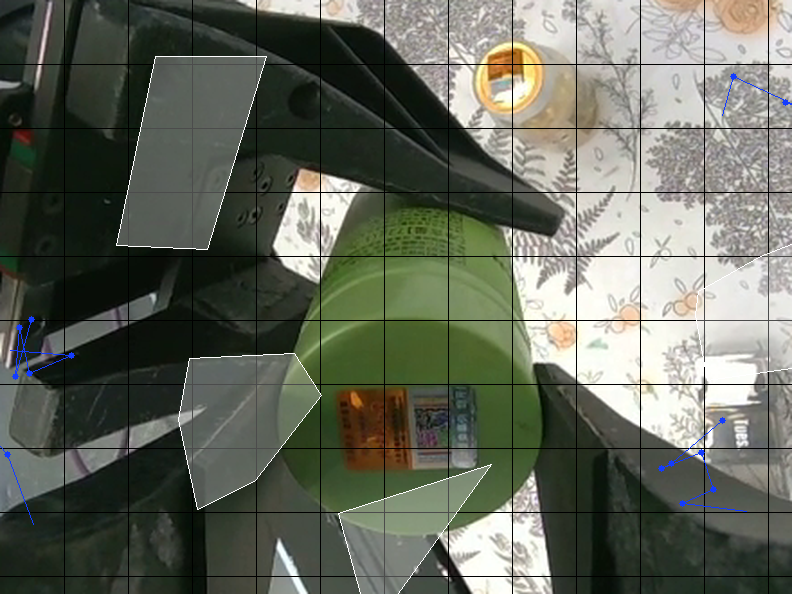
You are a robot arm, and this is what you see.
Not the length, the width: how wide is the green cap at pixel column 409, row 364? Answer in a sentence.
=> That'd be about 4.8 centimetres.
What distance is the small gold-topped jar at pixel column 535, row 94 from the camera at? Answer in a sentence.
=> That's 35.1 centimetres.
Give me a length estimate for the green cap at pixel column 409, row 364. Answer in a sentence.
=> I'd put the green cap at pixel column 409, row 364 at 7.4 centimetres.
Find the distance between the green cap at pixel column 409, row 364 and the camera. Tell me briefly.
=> About 12.5 centimetres from the camera.
